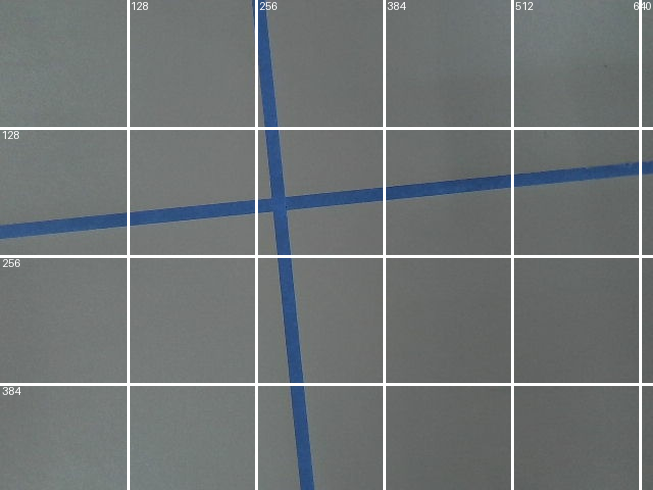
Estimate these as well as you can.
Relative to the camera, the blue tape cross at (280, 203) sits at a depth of 349 mm.
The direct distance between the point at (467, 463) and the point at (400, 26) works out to 328 mm.
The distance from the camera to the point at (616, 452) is 350 mm.
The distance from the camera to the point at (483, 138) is 354 mm.
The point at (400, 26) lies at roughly 355 mm from the camera.
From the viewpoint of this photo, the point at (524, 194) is 354 mm away.
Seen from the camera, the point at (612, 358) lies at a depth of 352 mm.
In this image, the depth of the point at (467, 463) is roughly 347 mm.
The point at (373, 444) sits 346 mm from the camera.
